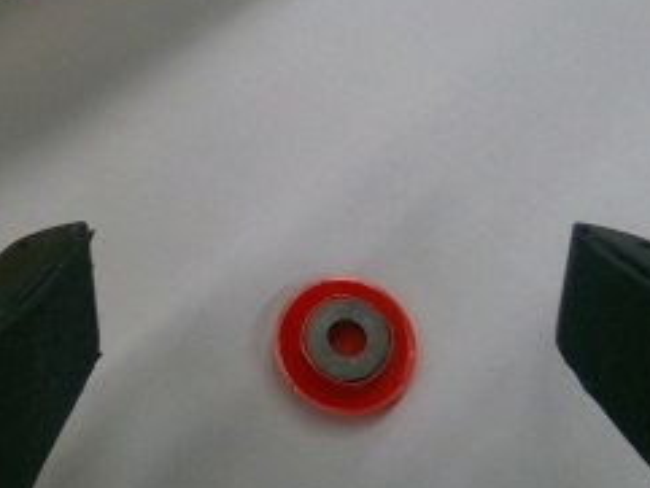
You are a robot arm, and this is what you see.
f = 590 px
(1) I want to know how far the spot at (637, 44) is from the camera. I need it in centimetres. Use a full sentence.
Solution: The spot at (637, 44) has a depth from the camera of 18.4 centimetres.
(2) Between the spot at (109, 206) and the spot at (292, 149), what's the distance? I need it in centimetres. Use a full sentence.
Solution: Between the spot at (109, 206) and the spot at (292, 149), the distance is 4.8 centimetres.
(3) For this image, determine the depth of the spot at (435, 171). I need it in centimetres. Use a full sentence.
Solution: The depth of the spot at (435, 171) is 15.3 centimetres.
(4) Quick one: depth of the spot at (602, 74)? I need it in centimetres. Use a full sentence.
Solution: From the lens, the spot at (602, 74) is about 17.6 centimetres away.
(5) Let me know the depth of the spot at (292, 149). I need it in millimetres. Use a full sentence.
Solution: Relative to the camera, the spot at (292, 149) sits at a depth of 151 millimetres.
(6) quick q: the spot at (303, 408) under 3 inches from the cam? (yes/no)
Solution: no
